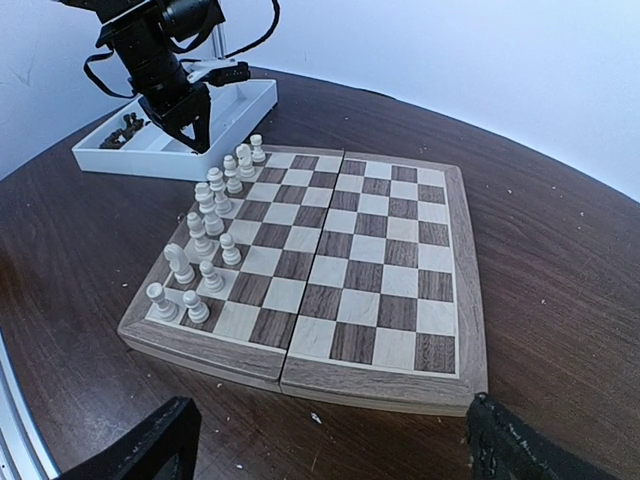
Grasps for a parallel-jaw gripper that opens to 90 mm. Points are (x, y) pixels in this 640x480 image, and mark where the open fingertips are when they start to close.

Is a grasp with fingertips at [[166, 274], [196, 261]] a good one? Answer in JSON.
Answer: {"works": true}

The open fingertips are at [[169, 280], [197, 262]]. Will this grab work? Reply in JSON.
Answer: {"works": true}

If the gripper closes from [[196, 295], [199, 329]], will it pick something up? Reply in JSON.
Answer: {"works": true}

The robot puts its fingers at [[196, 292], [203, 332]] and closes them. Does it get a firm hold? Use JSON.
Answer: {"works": true}

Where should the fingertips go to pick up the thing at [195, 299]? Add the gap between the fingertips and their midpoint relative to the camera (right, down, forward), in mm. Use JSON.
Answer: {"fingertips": [[182, 331], [213, 290]], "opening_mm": 42, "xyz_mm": [-96, 56, 242]}

